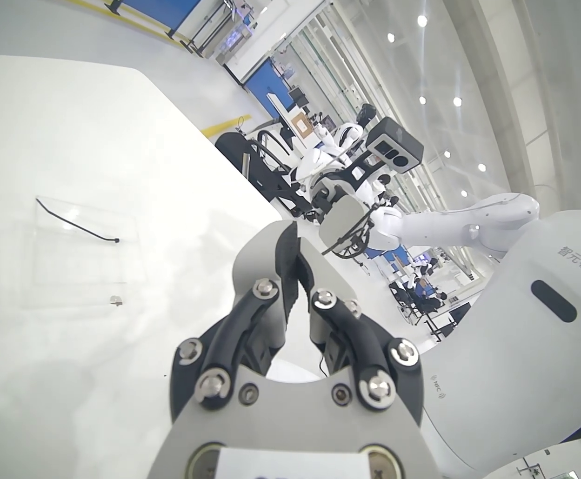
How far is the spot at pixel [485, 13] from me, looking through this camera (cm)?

approximately 289.6 centimetres

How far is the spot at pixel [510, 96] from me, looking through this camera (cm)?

approximately 348.5 centimetres

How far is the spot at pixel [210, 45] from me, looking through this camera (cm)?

approximately 386.4 centimetres

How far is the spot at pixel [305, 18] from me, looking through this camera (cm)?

approximately 391.5 centimetres

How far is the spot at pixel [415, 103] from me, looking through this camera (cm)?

approximately 466.0 centimetres

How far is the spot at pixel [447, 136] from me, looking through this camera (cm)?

approximately 477.6 centimetres

